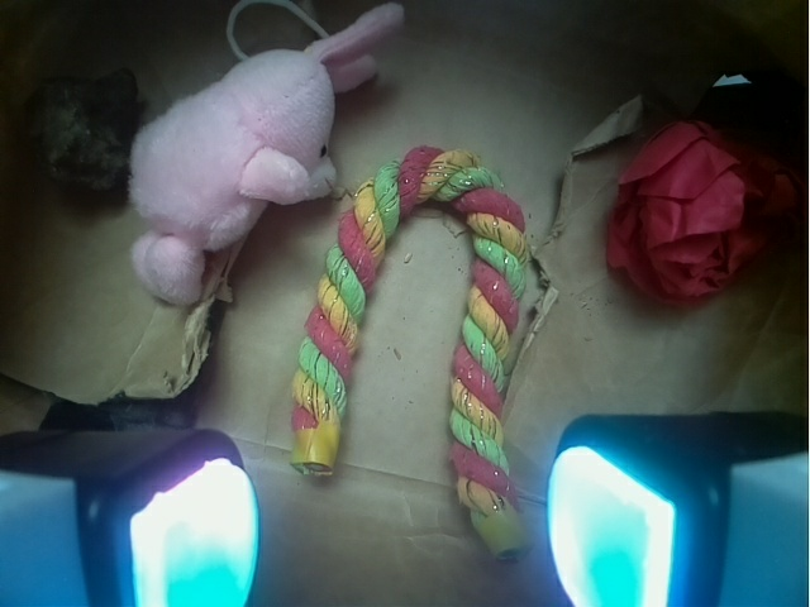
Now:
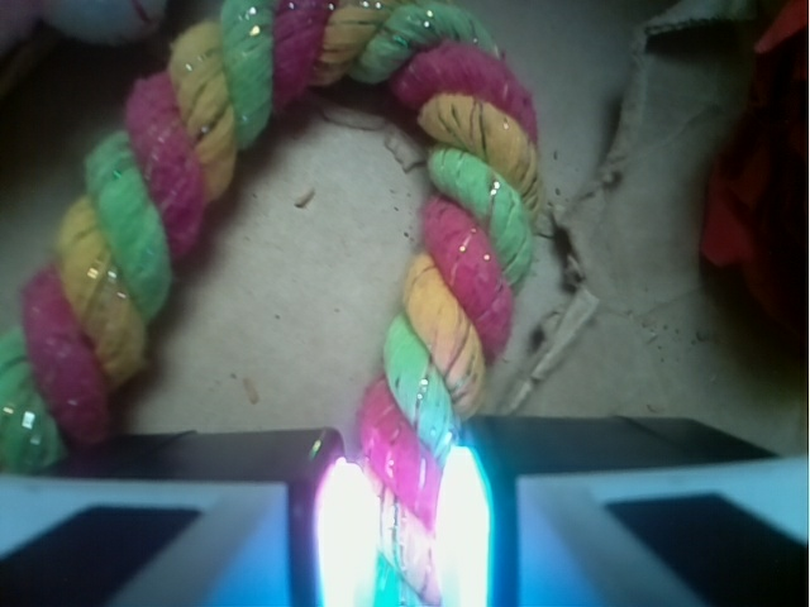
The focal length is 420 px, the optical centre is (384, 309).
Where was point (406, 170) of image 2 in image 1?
[455, 236]
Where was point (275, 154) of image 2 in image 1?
[392, 238]
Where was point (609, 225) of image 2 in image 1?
[559, 254]
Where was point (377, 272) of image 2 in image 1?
[450, 290]
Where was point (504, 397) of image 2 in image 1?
[522, 343]
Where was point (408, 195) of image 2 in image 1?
[457, 249]
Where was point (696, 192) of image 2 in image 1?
[603, 229]
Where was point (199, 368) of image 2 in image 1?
[376, 347]
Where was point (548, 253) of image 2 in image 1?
[530, 269]
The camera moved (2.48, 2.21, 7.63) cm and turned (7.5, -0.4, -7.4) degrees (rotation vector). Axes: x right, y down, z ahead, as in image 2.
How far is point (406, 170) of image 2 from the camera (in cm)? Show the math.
Same point in image 1: (455, 236)
Lens distortion: small
Without the rotation = (455, 236) rotated by (-7.5, 0.4, 7.4) degrees = (462, 301)
Disparity in y = 301 - 170 = 131 px
Pixels from centre = 301 - 309 = -8 px
Depth = (focal length * move down - pixels from centre * move ahead) / disparity = (420 * 2.21 - (-8) * 7.63) / 131 = (928.2 - (-61.04)) / 131 = 989.24 / 131 = 7.6 cm
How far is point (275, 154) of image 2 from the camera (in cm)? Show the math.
Same point in image 1: (392, 238)
Lens distortion: small
Without the rotation = (392, 238) rotated by (-7.5, 0.4, 7.4) degrees = (400, 295)
Disparity in y = 295 - 154 = 141 px
Pixels from centre = 295 - 309 = -14 px
Depth = (focal length * move down - pixels from centre * move ahead) / disparity = (420 * 2.21 - (-14) * 7.63) / 141 = (928.2 - (-106.82)) / 141 = 1035.02 / 141 = 7.3 cm
